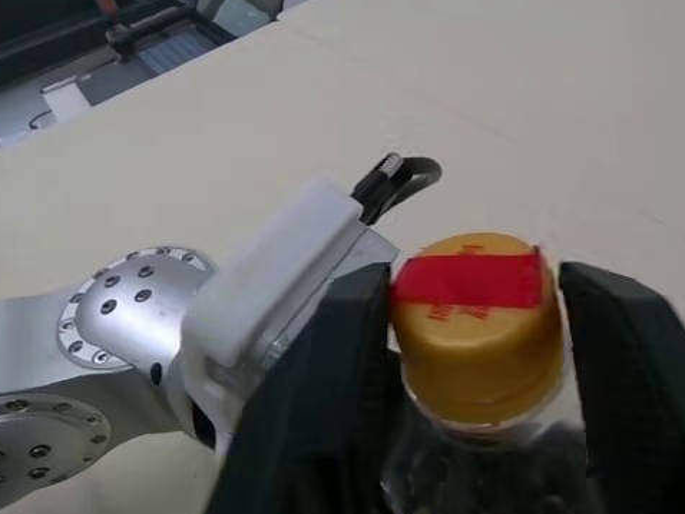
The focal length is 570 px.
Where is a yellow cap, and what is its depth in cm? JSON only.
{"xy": [479, 317], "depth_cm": 8.8}
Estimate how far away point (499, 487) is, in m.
0.098
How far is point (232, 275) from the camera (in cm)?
12.6
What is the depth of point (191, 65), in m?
0.620
